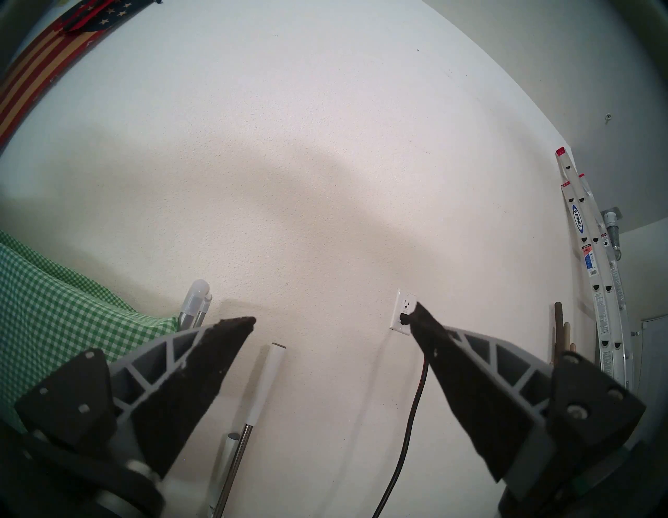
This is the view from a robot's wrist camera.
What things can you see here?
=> I can see two gripper jaws, a white wall, an outlet with a black cord, a green checkered cloth, white-handled poles, a ladder and a stars-and-stripes item.
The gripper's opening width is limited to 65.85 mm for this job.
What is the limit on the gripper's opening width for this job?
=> The gripper's opening width is limited to 65.85 mm.
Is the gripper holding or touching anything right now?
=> No, its jaws are open and don't appear to be holding anything.
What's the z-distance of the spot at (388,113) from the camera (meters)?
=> 0.851
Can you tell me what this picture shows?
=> A gripper's two open, dark-tipped jaws face a white wall with a plugged-in outlet, with green checkered cloth and some white-handled poles on the left, a ladder on the right, and a stars-and-stripes item at the top left.
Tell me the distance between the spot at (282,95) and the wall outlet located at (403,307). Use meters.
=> 0.688
